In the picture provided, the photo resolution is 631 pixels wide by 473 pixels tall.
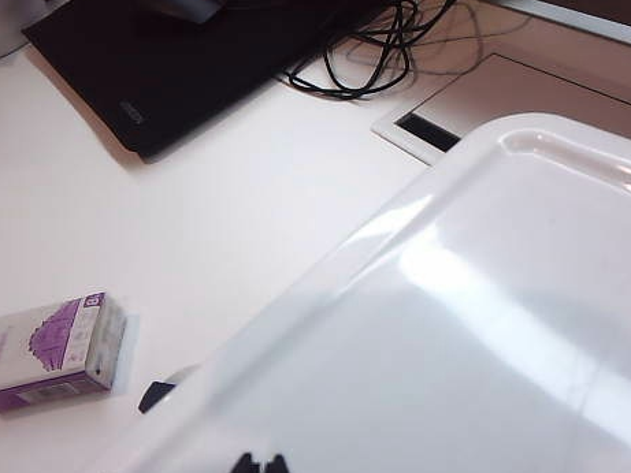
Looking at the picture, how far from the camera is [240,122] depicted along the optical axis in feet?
1.605

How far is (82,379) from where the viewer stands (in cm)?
33.3

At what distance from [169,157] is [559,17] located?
308mm

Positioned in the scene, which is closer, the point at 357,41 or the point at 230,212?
the point at 230,212

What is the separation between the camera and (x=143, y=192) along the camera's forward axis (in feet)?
1.529

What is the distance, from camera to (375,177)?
398 mm

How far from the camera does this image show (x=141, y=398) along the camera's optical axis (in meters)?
0.336

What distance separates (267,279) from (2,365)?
0.152 metres

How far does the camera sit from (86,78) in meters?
0.566

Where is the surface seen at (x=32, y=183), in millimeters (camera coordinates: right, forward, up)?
(-235, 521, 44)

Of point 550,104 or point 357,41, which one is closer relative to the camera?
point 550,104

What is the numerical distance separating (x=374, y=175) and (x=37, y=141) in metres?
0.336

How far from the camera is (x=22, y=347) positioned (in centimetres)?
34.9

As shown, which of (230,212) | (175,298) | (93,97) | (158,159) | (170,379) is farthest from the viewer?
(93,97)

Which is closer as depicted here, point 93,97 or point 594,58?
point 594,58

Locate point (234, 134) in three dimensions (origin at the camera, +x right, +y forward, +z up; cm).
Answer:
(-6.2, 48.0, 7.9)

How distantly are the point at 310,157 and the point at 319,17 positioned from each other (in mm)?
155

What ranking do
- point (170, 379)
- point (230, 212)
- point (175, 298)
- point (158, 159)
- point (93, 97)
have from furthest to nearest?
point (93, 97)
point (158, 159)
point (230, 212)
point (175, 298)
point (170, 379)

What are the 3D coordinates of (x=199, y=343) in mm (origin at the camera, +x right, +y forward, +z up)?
(-65, 350, -60)

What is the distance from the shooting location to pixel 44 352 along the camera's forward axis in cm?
34.1

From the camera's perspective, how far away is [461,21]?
0.490m

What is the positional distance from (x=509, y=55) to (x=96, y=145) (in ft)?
1.115

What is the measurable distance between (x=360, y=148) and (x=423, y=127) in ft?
0.145
